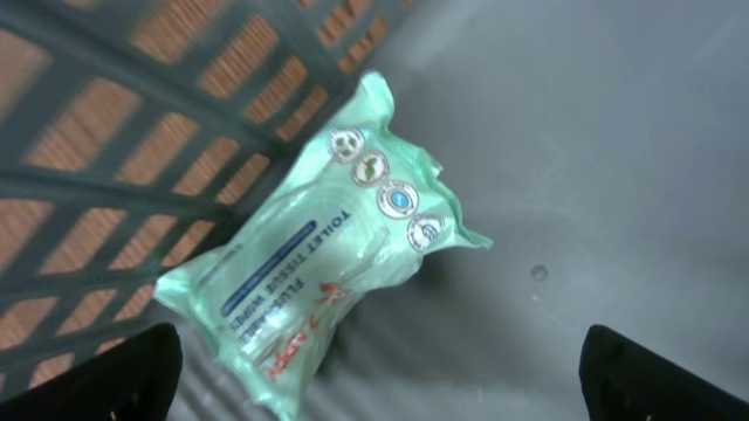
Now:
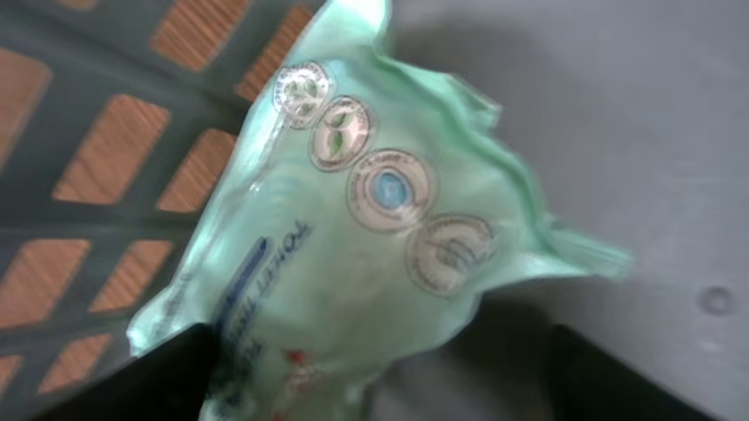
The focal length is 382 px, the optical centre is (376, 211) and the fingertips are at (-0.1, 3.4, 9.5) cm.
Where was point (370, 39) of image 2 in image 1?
[379, 118]
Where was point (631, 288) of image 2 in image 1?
[495, 262]
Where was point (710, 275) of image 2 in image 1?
[535, 258]
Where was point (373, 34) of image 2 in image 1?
[380, 116]
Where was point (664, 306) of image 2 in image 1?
[510, 273]
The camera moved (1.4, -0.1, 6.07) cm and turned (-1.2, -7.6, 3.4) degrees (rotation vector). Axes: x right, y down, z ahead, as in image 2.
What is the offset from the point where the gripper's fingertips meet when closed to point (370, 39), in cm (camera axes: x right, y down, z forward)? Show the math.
Match in image 1: (379, 118)
Lens distortion: small
With the camera's turn undone = (379, 118) rotated by (1.2, 7.6, -3.4) degrees = (424, 107)
Parallax in y = 107 - 39 = 68 px
Pixels from centre = 107 - 211 = -104 px
Depth = (focal length * move down - pixels from centre * move ahead) / parallax = (382 * (-0.1) - (-104) * 6.07) / 68 = (-38.2 - (-631.28)) / 68 = 593.08 / 68 = 8.7 cm
Right of the camera = (x - centre x) * depth / focal length = (370 - 376) * 8.7 / 382 = -0.1 cm
Down from the camera = (y - centre y) * depth / focal length = (39 - 211) * 8.7 / 382 = -3.9 cm
Offset = (right, down, depth) - fingertips = (-0.1, -3.9, 8.7) - (-0.1, 3.4, 9.5) = (0.0, -7.3, -0.8) cm
If I closed now, would that point be between the fingertips? no
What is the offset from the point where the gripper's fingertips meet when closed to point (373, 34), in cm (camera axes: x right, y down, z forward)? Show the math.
Match in image 1: (380, 116)
Lens distortion: small
With the camera's turn undone = (380, 116) rotated by (1.2, 7.6, -3.4) degrees = (425, 105)
Parallax in y = 105 - 34 = 71 px
Pixels from centre = 105 - 211 = -106 px
Depth = (focal length * move down - pixels from centre * move ahead) / parallax = (382 * (-0.1) - (-106) * 6.07) / 71 = (-38.2 - (-643.42)) / 71 = 605.22 / 71 = 8.5 cm
Right of the camera = (x - centre x) * depth / focal length = (373 - 376) * 8.5 / 382 = -0.1 cm
Down from the camera = (y - centre y) * depth / focal length = (34 - 211) * 8.5 / 382 = -3.9 cm
Offset = (right, down, depth) - fingertips = (-0.1, -3.9, 8.5) - (-0.1, 3.4, 9.5) = (0.0, -7.3, -1.0) cm
If I closed now, would that point be between the fingertips? no
